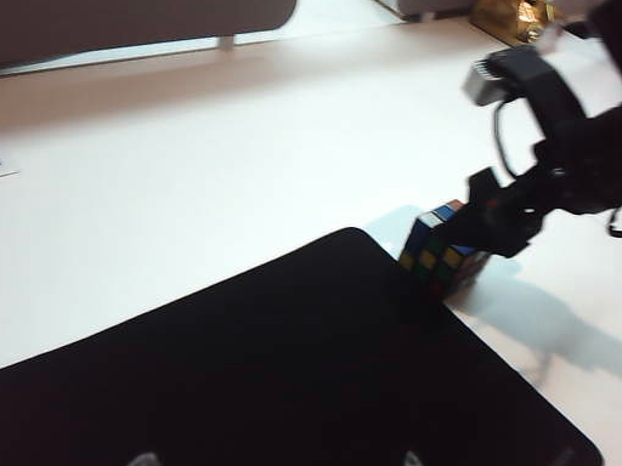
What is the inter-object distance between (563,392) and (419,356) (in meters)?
0.122

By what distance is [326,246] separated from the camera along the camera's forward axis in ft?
1.648

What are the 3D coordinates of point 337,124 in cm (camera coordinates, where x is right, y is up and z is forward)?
(3.2, 13.1, 66.9)

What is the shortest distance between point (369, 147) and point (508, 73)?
27.8cm

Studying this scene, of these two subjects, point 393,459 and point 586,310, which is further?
point 586,310

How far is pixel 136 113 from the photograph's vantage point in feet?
1.965

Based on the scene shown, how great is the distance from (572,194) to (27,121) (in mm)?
492

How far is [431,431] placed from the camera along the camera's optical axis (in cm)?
38.1

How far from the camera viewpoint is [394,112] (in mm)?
719

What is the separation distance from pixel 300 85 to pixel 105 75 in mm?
232

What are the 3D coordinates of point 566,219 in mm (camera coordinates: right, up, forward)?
(291, 16, 620)

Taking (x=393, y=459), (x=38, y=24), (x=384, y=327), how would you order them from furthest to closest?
(x=38, y=24) → (x=384, y=327) → (x=393, y=459)

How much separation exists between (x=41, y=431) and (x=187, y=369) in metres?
0.093

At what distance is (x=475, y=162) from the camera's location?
0.670 meters

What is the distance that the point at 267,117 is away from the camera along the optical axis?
64.8cm

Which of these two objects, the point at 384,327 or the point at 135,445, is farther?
the point at 384,327

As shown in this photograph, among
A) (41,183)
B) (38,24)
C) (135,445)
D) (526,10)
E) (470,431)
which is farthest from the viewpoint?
(526,10)

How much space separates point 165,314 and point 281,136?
28.0 cm

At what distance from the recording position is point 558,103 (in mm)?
370

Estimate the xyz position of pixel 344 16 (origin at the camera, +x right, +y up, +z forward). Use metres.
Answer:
(0.055, 0.353, 0.917)

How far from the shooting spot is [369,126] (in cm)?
68.0

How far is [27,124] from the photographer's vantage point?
21.59 inches

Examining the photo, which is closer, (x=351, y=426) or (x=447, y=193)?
(x=351, y=426)
